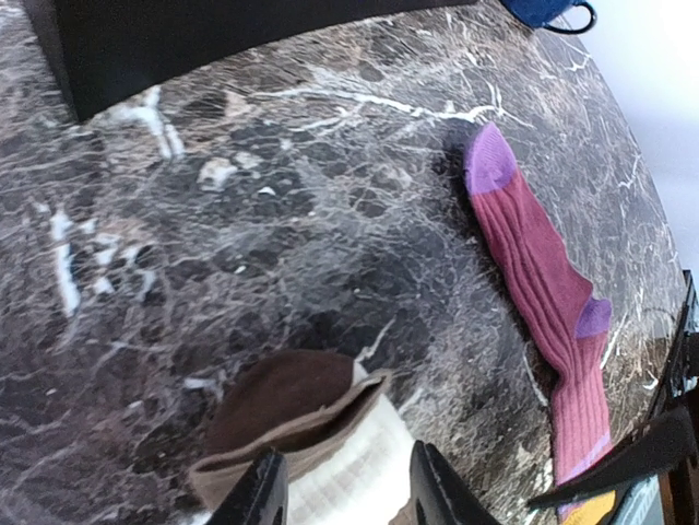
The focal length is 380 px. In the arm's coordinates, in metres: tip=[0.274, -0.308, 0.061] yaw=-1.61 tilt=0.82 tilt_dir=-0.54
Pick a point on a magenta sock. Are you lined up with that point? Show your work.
Magenta sock: pixel (552, 295)
Where the gripper would land if lowered vertically: (321, 448)
Gap right in the picture ~ 0.172 m
Gap up in the picture ~ 0.063 m
Picture right, in the arm's axes = (cos(yaw), sin(yaw)) = (cos(-1.61), sin(-1.61)) = (-0.039, -0.999)
Picture up, in the arm's axes = (-sin(yaw), cos(yaw)) = (0.999, -0.039)
Move = gap right * picture right + gap up * picture up = 0.172 * (-0.039, -0.999) + 0.063 * (0.999, -0.039) = (0.056, -0.174) m
Target = tip + move = (0.274, -0.308) + (0.056, -0.174) = (0.330, -0.482) m
Length of the move = sqrt(0.056**2 + (-0.174)**2) = 0.183 m
Lined up (within 0.02 m)? 0.183 >= 0.02, so no
